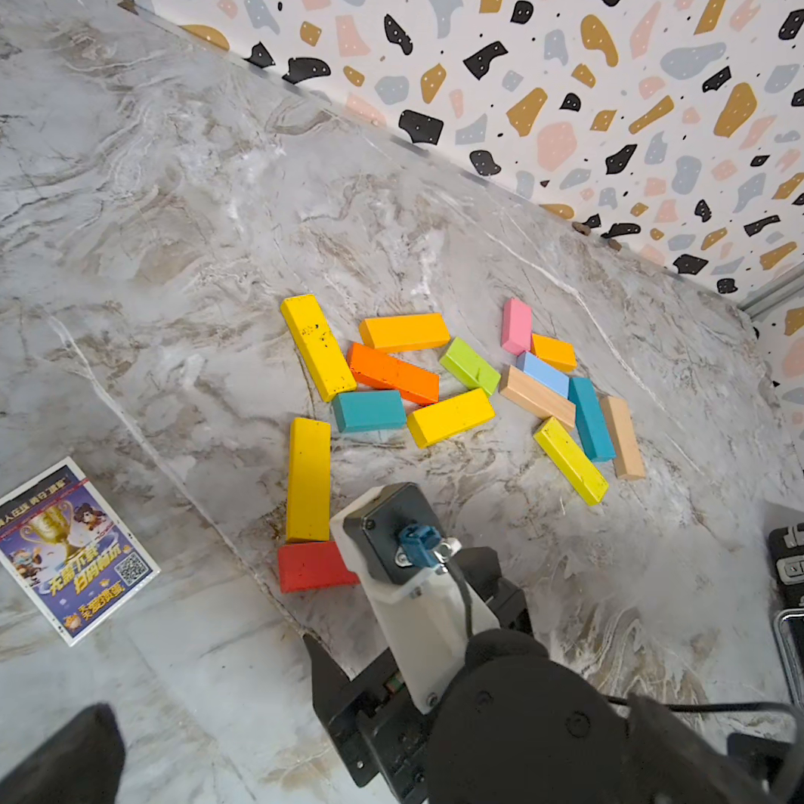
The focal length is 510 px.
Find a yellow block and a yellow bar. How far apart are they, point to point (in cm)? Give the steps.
Yellow block: at (310, 330), depth ≈ 43.1 cm
Yellow bar: at (310, 431), depth ≈ 39.7 cm
Offset in the image plane ≈ 8.0 cm
Depth offset = 43.1 - 39.7 = 3.4 cm
Distance = √(offset in the image plane² + depth offset²) = √(8.0² + 3.4²) = 8.7 cm
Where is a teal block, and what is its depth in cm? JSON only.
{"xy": [366, 412], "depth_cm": 42.6}
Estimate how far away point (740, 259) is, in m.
0.784
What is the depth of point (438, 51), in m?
0.555
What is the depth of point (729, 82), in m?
0.576
